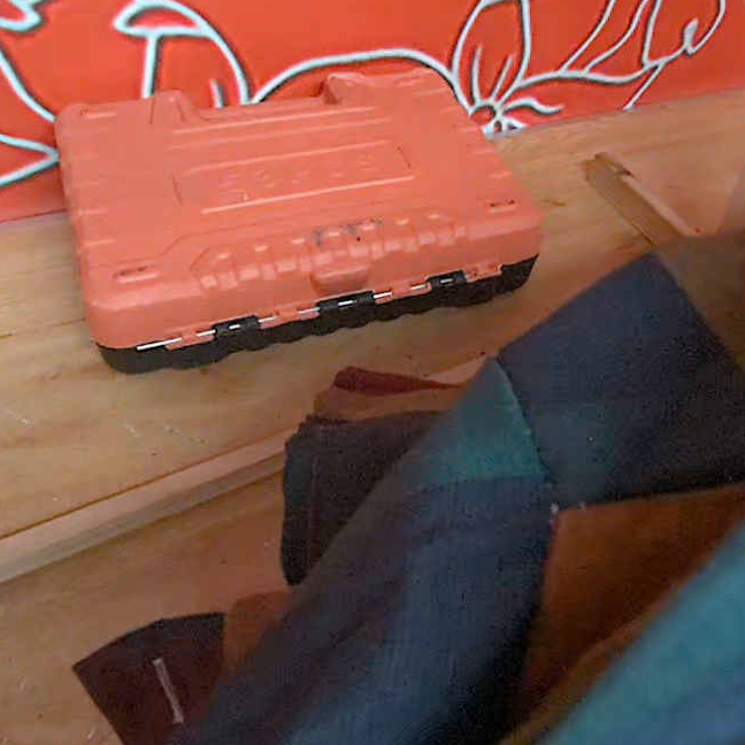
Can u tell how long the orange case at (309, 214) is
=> 26.0 centimetres.
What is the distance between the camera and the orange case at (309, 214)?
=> 44.6 centimetres.
